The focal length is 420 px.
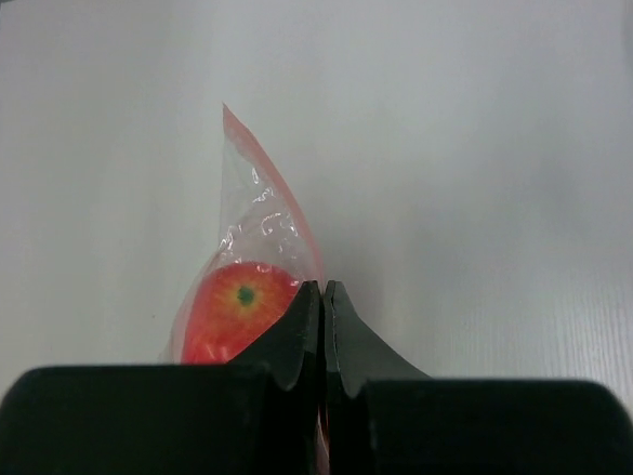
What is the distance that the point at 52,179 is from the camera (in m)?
0.495

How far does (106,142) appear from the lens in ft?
1.563

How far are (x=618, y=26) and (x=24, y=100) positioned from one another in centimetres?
63.6

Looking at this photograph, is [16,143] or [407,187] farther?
[16,143]

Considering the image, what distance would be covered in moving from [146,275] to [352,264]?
0.715 feet

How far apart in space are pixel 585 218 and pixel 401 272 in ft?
0.481

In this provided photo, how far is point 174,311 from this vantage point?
0.421m

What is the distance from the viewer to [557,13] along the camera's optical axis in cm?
34.4

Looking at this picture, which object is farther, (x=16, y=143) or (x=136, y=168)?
(x=16, y=143)

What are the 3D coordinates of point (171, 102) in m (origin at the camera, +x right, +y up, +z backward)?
(-0.156, 0.146, -0.455)

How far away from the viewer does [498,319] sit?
13.01 inches

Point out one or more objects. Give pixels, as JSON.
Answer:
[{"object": "red apple", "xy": [237, 303]}]

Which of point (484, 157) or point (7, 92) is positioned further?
point (7, 92)

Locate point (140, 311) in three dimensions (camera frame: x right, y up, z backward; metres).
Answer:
(-0.181, -0.076, -0.434)

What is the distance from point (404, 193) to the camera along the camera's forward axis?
0.366 m

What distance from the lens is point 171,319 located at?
42.2cm

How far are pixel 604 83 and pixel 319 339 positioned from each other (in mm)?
353

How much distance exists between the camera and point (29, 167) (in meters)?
0.509
